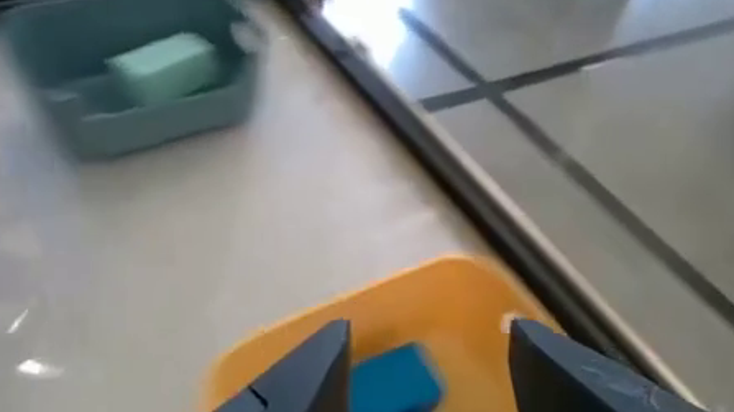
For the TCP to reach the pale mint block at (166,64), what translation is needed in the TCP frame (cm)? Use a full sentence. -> For the jaws to reach the pale mint block at (166,64), they need to travel 16.8 cm left, 5.2 cm up and 29.5 cm forward.
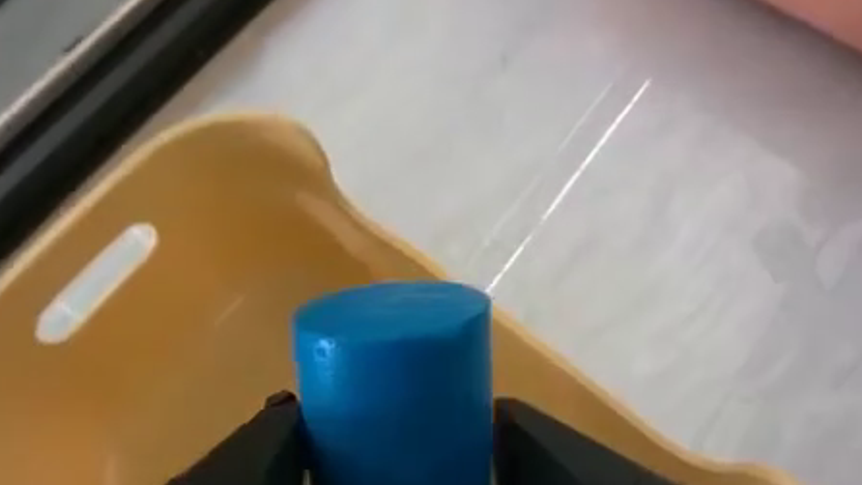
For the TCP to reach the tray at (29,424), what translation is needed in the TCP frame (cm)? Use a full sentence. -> For the jaws to reach the tray at (29,424), they need to travel 7.4 cm left, 1.0 cm down and 1.5 cm forward.
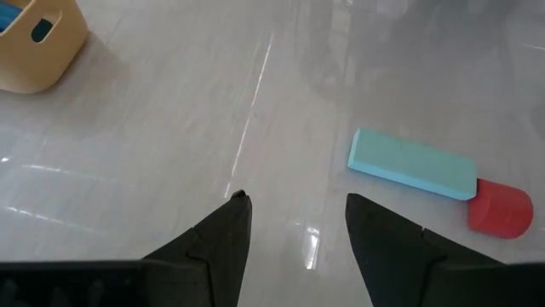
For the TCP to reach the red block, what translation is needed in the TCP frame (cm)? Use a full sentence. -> For the jaws to reach the red block, they need to travel 14.3 cm right, 4.2 cm down and 6.6 cm forward.
